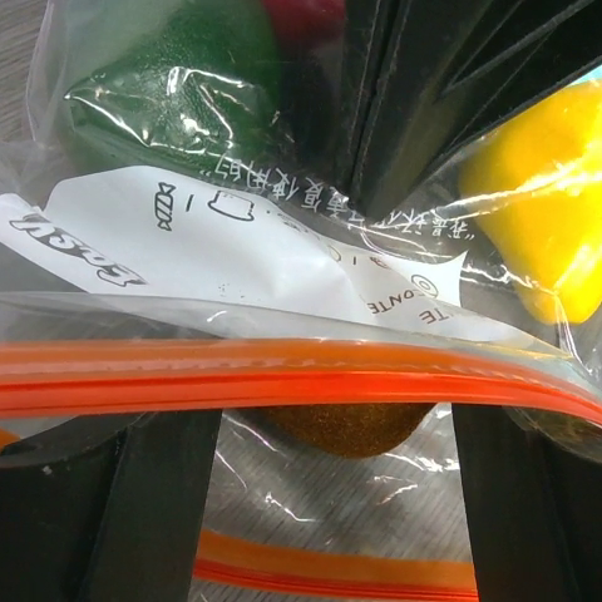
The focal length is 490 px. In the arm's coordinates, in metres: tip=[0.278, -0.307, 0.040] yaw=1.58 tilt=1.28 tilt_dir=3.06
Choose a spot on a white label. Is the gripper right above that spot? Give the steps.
White label: at (133, 231)
Where the gripper would land: (334, 358)
Offset right in the image ~ -0.056 m
Offset up in the image ~ 0.014 m
Image right, in the arm's axes = (cos(yaw), sin(yaw)) = (cos(1.58), sin(1.58)) = (-0.009, 1.000)
Image up, in the arm's axes = (-sin(yaw), cos(yaw)) = (-1.000, -0.009)
Move = offset right * image right + offset up * image up = -0.056 * (-0.009, 1.000) + 0.014 * (-1.000, -0.009) = (-0.013, -0.056) m
New position = tip + move = (0.278, -0.307) + (-0.013, -0.056) = (0.265, -0.363) m
Length of the move = sqrt((-0.013)**2 + (-0.056)**2) = 0.057 m
Lined up (within 0.02 m)? 0.057 >= 0.02, so no
